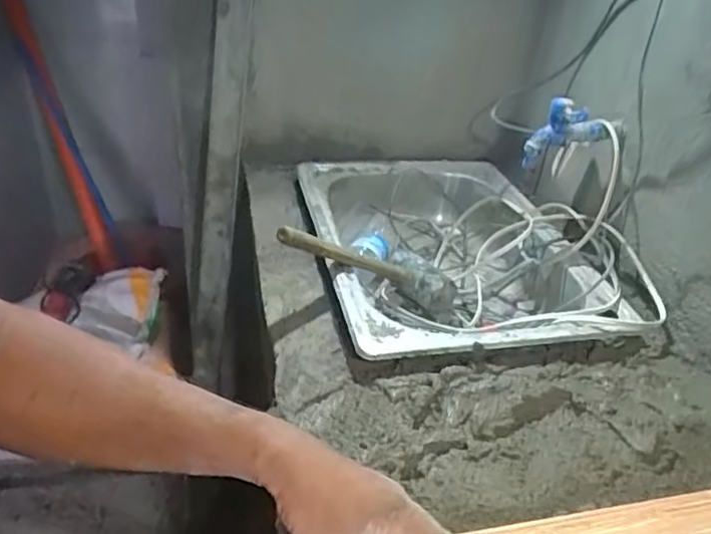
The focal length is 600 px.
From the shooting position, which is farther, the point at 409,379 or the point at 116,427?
the point at 409,379

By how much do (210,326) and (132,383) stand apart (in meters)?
0.765

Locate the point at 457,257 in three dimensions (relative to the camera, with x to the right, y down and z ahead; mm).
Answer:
(195, -18, 1145)

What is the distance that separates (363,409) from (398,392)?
4.3 cm

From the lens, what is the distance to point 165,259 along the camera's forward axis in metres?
2.510

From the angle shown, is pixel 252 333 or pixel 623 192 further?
pixel 252 333

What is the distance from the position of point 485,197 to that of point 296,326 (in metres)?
0.533

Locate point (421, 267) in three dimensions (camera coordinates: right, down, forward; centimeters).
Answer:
(10.4, 0.1, 94.6)

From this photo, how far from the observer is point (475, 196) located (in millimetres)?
1165

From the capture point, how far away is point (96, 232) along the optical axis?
2.118 m

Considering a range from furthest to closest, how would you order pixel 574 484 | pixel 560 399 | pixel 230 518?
pixel 230 518 → pixel 560 399 → pixel 574 484

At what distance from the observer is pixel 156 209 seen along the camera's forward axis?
243.5cm

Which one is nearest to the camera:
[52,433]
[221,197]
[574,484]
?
[52,433]

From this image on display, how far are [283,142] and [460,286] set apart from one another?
1.395ft

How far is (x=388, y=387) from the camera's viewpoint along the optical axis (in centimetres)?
67.3

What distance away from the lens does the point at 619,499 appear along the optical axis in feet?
1.831

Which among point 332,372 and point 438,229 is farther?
point 438,229

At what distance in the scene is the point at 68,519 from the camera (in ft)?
4.976

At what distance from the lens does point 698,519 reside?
21.40 inches

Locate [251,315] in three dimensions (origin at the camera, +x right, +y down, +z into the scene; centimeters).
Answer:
(-18.8, 8.8, 109.9)

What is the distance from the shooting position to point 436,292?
3.111 ft

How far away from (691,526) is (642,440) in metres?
0.102

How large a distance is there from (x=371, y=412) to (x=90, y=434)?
0.318 meters
